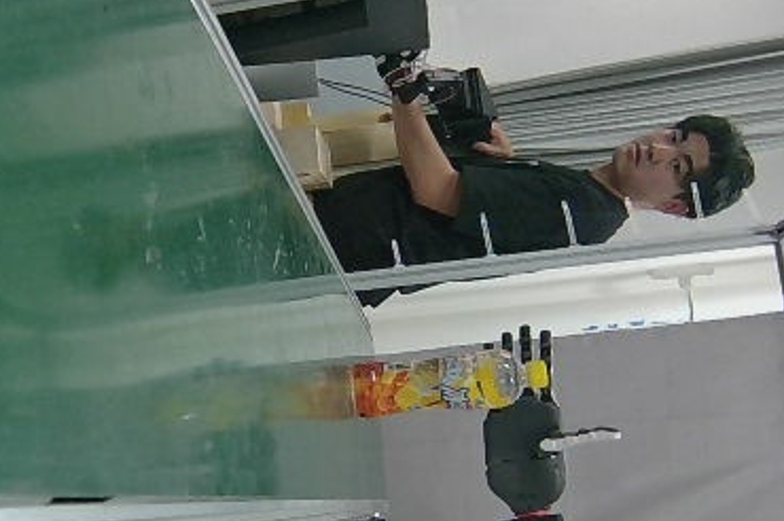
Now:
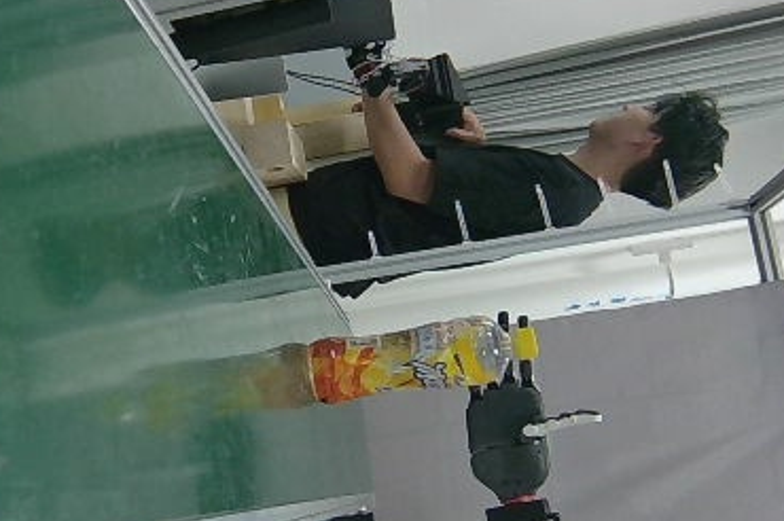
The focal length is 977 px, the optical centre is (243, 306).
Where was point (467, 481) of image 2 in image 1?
[482, 494]
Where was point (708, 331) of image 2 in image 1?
[730, 355]
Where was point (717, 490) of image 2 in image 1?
[732, 515]
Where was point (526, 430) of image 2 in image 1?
[544, 445]
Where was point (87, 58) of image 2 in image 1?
[148, 38]
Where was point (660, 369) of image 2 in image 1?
[679, 391]
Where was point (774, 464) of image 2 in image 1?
out of view
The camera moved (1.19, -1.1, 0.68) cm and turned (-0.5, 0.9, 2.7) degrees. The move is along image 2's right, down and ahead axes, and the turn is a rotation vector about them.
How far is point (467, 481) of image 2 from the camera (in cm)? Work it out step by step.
Same point in image 1: (482, 494)
Lens distortion: small
Without the rotation = (482, 494) rotated by (0.5, -0.9, -2.7) degrees = (474, 473)
Parallax in y = 473 − 481 = -8 px, too small to triangulate
Estimated depth ≈ 169.8 cm
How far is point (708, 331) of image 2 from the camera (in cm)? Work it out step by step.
Same point in image 1: (730, 355)
Lens distortion: small
Without the rotation = (730, 355) rotated by (0.5, -0.9, -2.7) degrees = (712, 324)
Parallax in y = 324 − 331 = -7 px, too small to triangulate
Estimated depth ≈ 164.7 cm
